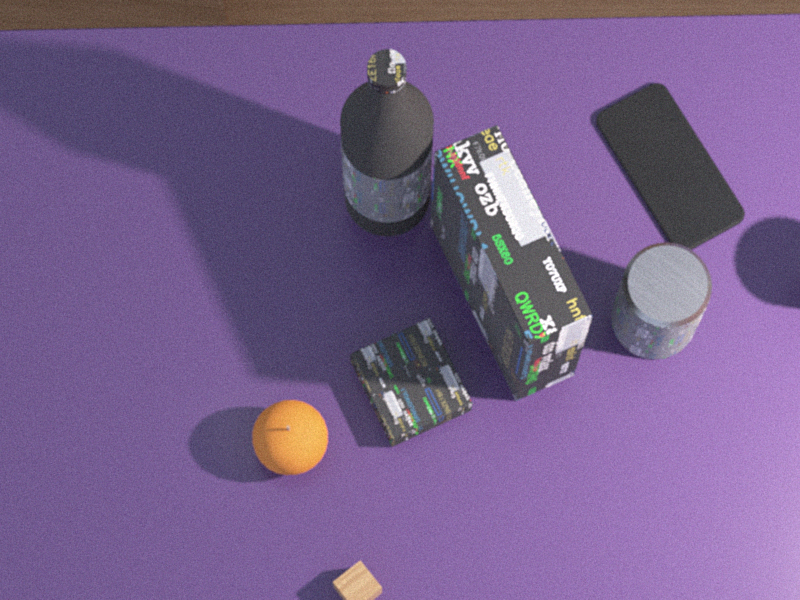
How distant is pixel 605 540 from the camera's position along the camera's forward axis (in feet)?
6.339

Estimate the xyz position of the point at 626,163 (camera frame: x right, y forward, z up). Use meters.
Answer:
(0.201, 2.018, 0.121)

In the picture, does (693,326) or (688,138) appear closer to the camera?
(693,326)

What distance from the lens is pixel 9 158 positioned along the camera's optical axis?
2.026 metres

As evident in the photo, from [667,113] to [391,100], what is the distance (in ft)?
1.212

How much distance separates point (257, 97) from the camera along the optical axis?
6.704 feet

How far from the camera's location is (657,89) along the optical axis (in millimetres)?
2038

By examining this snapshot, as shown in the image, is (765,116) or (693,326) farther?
(765,116)

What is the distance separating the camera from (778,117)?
2.040m

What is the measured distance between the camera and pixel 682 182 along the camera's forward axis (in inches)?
79.28

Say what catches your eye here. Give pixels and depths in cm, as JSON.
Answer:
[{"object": "box", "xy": [507, 263], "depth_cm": 180.1}, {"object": "bottle", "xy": [387, 149], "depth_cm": 181.4}]

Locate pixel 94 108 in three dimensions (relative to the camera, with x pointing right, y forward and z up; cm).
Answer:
(-27.4, 204.0, 17.2)

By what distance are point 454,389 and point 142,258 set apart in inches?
11.87

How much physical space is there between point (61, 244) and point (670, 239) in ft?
1.759

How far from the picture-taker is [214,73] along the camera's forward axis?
205.0cm

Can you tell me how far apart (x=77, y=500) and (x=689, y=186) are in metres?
0.601

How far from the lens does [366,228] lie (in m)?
2.000
